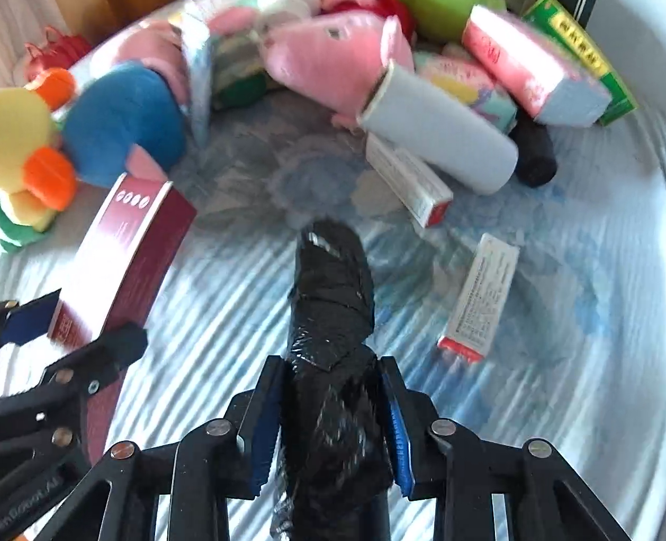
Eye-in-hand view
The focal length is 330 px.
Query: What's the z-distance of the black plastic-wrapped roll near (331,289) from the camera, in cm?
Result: 13.7 centimeters
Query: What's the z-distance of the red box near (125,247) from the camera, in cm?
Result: 13.8 centimeters
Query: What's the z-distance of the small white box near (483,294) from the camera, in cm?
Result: 18.9 centimeters
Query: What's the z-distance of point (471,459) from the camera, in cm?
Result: 6.1 centimeters
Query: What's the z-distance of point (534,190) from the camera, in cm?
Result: 22.9 centimeters
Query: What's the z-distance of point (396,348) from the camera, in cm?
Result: 18.6 centimeters
